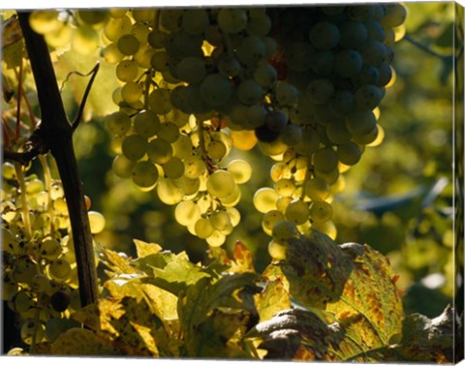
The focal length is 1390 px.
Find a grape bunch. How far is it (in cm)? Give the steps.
Location: (247, 105)
Edge pixels: (108, 116), (384, 93)
Span in the image = √((384 - 108)² + (116 - 93)²) = 277 px
Actual span ≈ 14.1 cm
Depth = focal length × actual span / span in the image = 1390 × 14.1 / 277 = 70.8 cm
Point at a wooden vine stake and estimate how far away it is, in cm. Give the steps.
Location: (62, 154)
Edge pixels: (24, 12), (94, 299)
Span in the image = √((94 - 24)² + (299 - 12)²) = 295 px
Actual span ≈ 15.2 cm
Depth = focal length × actual span / span in the image = 1390 × 15.2 / 295 = 71.6 cm
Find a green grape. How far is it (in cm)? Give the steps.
Location: (216, 89)
Edge pixels: (211, 106), (220, 75)
Span in the image = √((220 - 211)² + (106 - 75)²) = 32 px
Actual span ≈ 1.6 cm
Depth = focal length × actual span / span in the image = 1390 × 1.6 / 32 = 69.5 cm
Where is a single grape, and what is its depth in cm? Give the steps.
Location: (220, 183)
Edge pixels: (207, 189), (233, 178)
Span in the image = √((233 - 207)² + (189 - 178)²) = 28 px
Actual span ≈ 1.5 cm
Depth = focal length × actual span / span in the image = 1390 × 1.5 / 28 = 74.5 cm
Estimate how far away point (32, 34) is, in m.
0.717
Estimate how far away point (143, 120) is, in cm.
71.2
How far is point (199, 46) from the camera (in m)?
0.689
